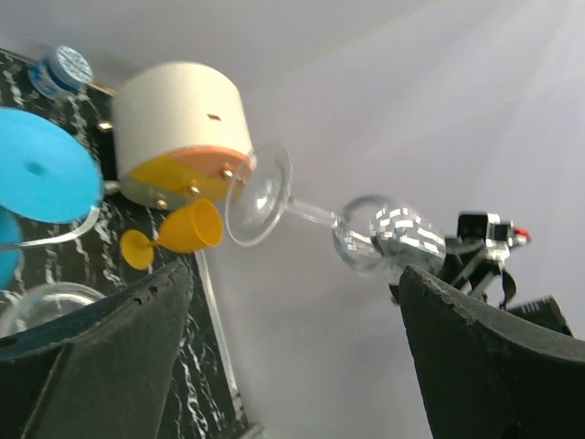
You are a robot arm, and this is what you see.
**Length of the small blue-capped bottle @ column 60, row 71? Use a full sentence.**
In the real world, the longest dimension of the small blue-capped bottle @ column 60, row 71 is about 9.1 cm.

**Between the cylinder @ column 179, row 128 and the small blue-capped bottle @ column 60, row 71, what's the distance? Use a full sentence.**
A string stretched from the cylinder @ column 179, row 128 to the small blue-capped bottle @ column 60, row 71 would measure 21.0 cm.

**From the camera, how far is the cylinder @ column 179, row 128? Use a full sentence.**
The estimated depth of the cylinder @ column 179, row 128 from the camera is 61.7 cm.

